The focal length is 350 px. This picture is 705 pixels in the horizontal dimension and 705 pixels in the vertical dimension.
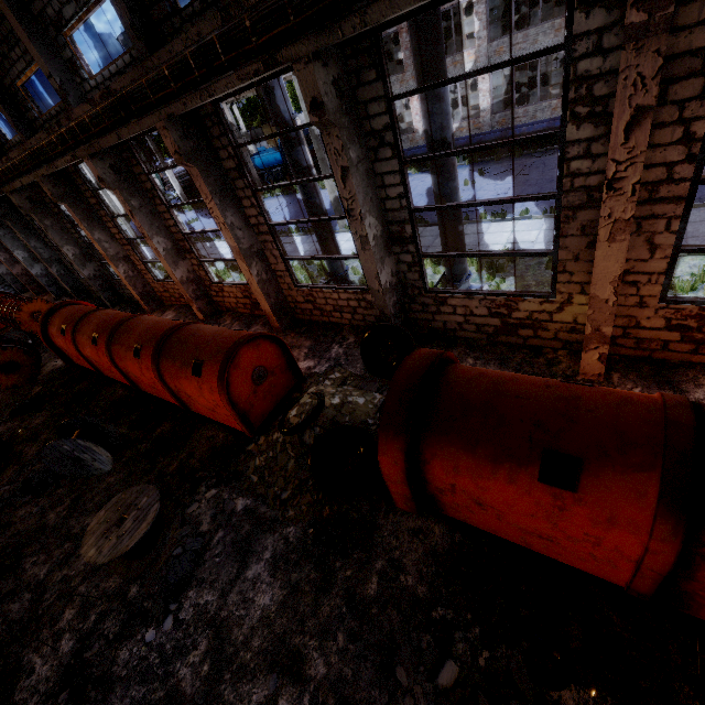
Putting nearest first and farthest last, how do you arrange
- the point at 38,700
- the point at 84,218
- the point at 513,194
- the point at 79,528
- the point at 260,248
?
the point at 38,700, the point at 79,528, the point at 260,248, the point at 84,218, the point at 513,194

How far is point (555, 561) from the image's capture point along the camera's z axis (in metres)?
4.95

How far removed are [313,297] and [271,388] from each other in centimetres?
356

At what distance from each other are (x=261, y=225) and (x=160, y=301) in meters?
10.0

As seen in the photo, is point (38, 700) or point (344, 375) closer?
point (38, 700)

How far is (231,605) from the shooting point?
19.3ft

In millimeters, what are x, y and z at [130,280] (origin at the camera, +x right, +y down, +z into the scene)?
(-10223, -3323, 16234)

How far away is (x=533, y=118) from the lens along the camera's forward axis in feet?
68.8

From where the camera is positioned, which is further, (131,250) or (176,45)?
(131,250)

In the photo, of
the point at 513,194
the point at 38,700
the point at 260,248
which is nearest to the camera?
the point at 38,700

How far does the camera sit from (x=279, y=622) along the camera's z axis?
5477 mm

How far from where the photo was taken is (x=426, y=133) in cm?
736

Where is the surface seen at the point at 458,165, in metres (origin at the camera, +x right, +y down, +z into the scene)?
(6.76, -11.88, 22.42)

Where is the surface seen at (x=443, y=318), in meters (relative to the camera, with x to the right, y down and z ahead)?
(2.34, -0.87, 9.08)

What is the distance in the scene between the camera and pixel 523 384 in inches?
192

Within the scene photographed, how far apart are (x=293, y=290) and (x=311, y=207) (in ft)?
8.65

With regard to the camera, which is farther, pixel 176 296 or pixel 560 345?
pixel 176 296

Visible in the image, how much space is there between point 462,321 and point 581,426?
16.2 ft

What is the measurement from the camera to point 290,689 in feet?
15.8

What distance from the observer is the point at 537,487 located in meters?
4.29

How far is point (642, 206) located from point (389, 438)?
211 inches

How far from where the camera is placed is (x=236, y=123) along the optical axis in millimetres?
57125

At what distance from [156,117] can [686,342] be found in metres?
12.0
